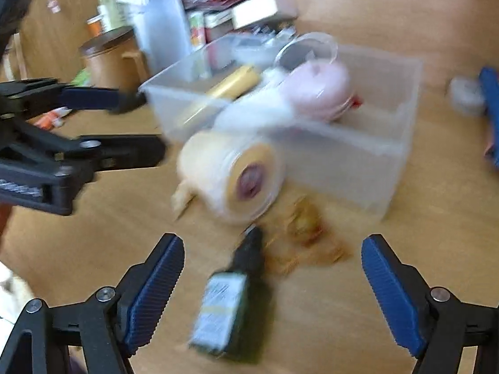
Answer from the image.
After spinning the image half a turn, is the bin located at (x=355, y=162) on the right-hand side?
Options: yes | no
no
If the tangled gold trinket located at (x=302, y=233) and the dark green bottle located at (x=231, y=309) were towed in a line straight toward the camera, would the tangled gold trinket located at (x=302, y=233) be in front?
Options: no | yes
no
